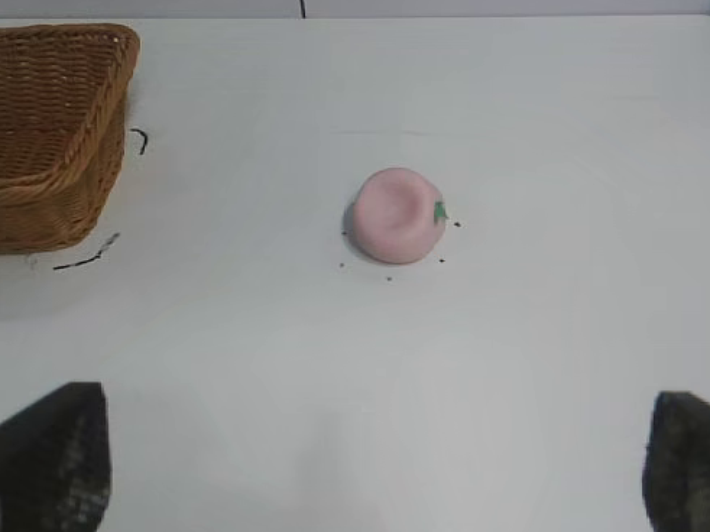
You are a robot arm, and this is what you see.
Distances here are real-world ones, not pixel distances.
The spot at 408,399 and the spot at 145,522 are 5.8 inches apart.
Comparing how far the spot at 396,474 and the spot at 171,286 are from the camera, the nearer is the spot at 396,474.
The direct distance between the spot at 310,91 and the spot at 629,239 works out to 11.4 inches.
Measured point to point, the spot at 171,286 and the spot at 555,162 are 11.2 inches apart.
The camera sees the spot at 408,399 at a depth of 16.3 inches.
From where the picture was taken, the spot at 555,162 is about 21.2 inches away.
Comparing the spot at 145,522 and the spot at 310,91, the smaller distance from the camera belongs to the spot at 145,522.
